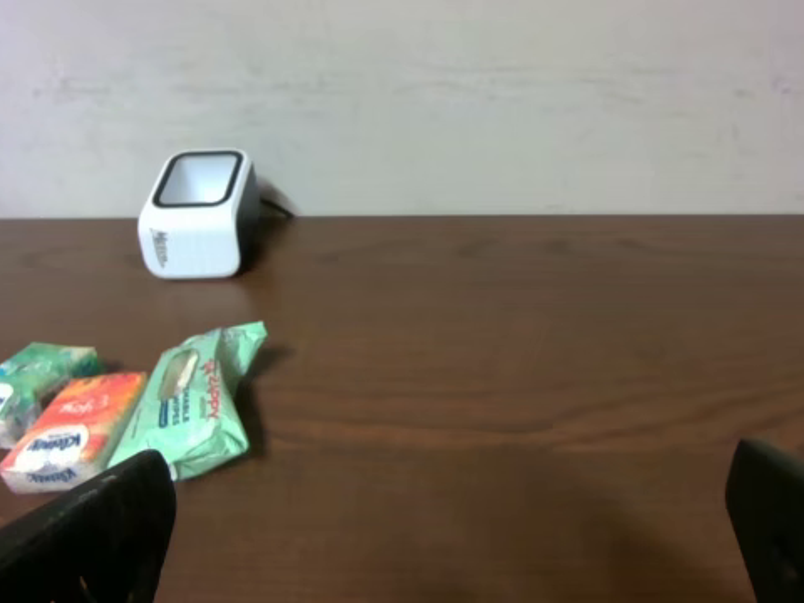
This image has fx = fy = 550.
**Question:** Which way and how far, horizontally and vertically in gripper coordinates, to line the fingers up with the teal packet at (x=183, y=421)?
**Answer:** Left by 5.5 inches, then down by 4.3 inches

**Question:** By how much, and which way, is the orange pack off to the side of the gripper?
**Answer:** Left by 7.8 inches

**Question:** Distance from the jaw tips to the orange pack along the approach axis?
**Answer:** 5.8 inches

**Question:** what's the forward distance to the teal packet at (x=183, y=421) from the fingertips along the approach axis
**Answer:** 6.5 inches

